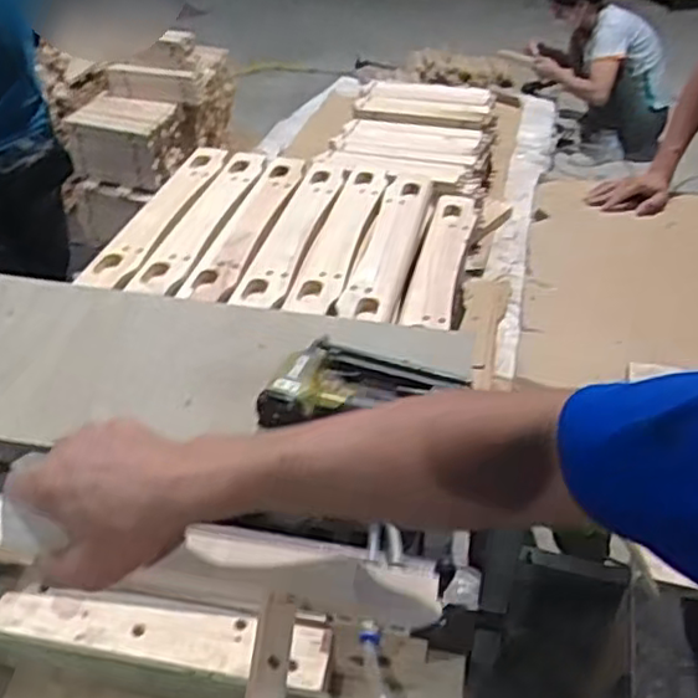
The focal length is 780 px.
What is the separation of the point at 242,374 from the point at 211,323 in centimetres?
8.7

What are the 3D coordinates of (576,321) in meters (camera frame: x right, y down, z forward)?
(0.343, -0.042, 1.188)

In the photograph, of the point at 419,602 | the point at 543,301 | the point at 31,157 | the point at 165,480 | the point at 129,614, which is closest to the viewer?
the point at 165,480

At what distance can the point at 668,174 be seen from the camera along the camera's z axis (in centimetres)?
145.8

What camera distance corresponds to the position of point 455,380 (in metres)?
0.835

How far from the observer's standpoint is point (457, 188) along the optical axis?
4.713ft

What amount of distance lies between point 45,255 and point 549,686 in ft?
4.709

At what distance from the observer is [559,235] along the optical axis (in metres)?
1.363

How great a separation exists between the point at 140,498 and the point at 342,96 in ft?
5.961

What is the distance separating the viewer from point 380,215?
1.257m

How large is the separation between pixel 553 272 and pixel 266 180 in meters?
0.503

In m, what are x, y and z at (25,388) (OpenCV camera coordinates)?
(-0.342, 0.041, 0.823)

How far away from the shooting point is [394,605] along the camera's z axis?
557 millimetres

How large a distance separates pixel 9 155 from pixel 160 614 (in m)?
1.214

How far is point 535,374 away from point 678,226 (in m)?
0.459

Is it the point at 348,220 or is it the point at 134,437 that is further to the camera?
the point at 348,220

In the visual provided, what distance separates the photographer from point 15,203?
1688 mm

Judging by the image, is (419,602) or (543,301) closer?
(419,602)

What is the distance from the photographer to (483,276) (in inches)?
56.49

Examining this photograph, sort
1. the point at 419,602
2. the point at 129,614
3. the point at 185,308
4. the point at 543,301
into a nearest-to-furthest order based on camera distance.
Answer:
the point at 419,602, the point at 129,614, the point at 185,308, the point at 543,301

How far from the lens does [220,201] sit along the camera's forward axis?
128.7 cm

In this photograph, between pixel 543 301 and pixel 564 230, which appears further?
pixel 564 230

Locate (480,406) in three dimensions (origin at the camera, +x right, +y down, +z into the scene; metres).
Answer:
(0.081, 0.036, 0.489)
